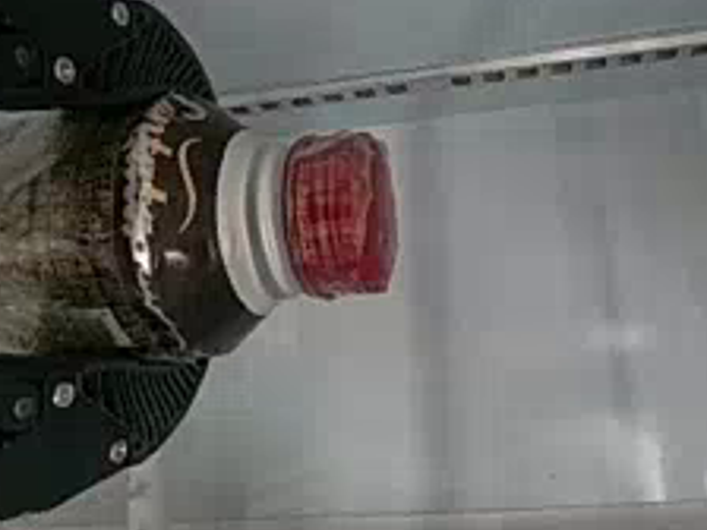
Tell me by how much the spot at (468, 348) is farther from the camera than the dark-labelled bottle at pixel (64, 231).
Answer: about 0.156 m
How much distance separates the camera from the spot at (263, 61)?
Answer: about 0.269 m
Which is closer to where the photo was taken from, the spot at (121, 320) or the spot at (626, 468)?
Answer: the spot at (121, 320)
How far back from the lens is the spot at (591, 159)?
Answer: about 0.292 m
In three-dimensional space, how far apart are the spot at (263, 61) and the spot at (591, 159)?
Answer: about 0.146 m
